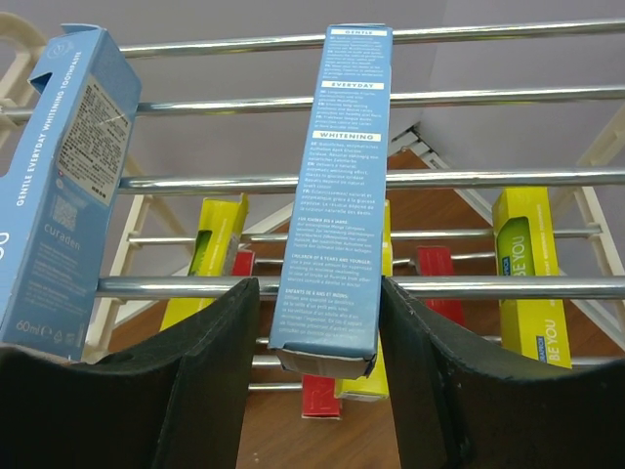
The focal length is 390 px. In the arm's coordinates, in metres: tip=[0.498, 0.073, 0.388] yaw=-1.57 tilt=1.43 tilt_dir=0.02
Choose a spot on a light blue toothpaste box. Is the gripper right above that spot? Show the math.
Light blue toothpaste box: at (324, 327)
Spot straight below the gripper: (316, 286)
Gap right in the image ≈ 0.005 m
Gap up in the image ≈ -0.023 m
Image right, in the arm's axes = (cos(yaw), sin(yaw)) = (cos(-1.57), sin(-1.57)) = (0.001, -1.000)
Image up, in the arm's axes = (-sin(yaw), cos(yaw)) = (1.000, 0.001)
Move = gap right * image right + gap up * image up = 0.005 * (0.001, -1.000) + (-0.023) * (1.000, 0.001) = (-0.023, -0.005) m
Goal = tip + move = (0.498, 0.073) + (-0.023, -0.005) = (0.475, 0.068) m
Distance to move = sqrt((-0.023)^2 + (-0.005)^2) = 0.024 m
Lined up (within 0.02 m)? 0.024 >= 0.02, so no
